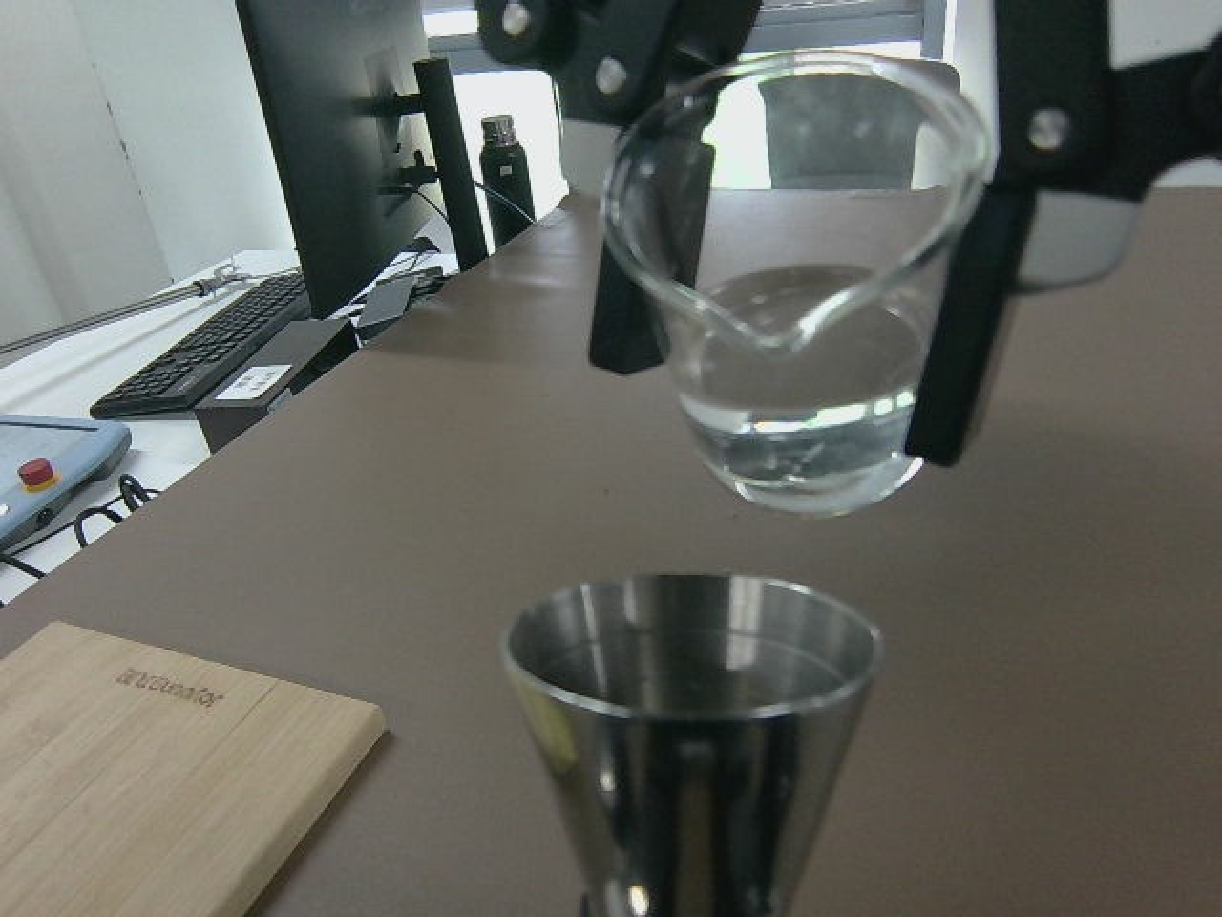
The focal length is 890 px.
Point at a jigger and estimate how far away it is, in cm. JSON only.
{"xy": [707, 679], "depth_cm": 14.1}
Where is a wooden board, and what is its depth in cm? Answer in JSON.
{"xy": [167, 774], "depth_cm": 41.8}
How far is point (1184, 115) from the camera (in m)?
0.104
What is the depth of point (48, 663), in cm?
49.8
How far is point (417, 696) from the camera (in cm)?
46.9
